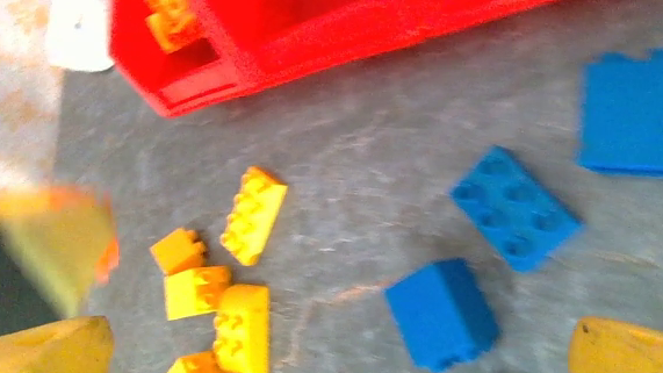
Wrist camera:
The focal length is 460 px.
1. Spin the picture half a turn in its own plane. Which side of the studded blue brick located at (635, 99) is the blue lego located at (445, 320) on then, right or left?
right
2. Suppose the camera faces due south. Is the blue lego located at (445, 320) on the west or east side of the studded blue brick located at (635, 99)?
east
